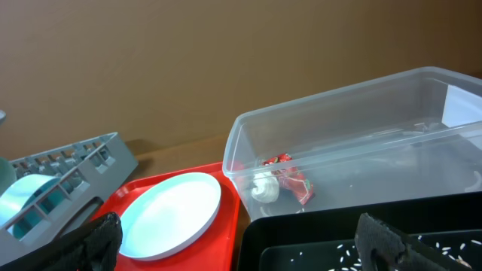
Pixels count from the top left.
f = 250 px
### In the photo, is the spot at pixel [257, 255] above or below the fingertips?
below

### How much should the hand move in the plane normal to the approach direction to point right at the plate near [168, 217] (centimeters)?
left: 12.0cm, down: 22.5cm

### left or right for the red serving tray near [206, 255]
left

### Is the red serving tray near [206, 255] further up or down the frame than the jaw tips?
down

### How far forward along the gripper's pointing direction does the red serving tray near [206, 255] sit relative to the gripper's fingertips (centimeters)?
15.0cm

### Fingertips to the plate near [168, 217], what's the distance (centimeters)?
35.1cm

